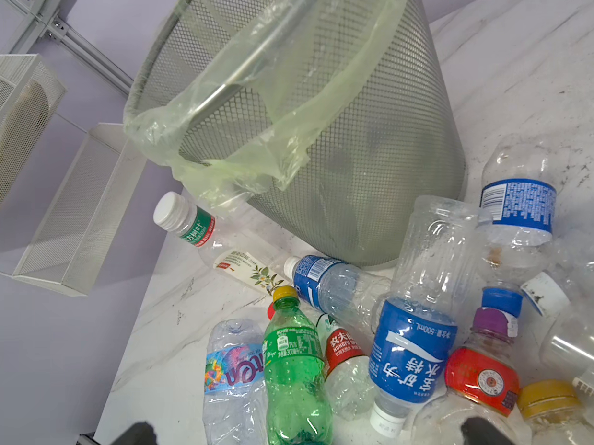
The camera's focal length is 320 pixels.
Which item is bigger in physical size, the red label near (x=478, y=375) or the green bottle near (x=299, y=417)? the green bottle
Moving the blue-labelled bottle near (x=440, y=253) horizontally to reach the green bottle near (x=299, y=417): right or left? left
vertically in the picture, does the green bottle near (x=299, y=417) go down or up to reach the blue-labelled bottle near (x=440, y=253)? up
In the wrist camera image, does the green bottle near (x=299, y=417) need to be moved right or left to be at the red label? right
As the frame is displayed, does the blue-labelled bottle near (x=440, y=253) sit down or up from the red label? up
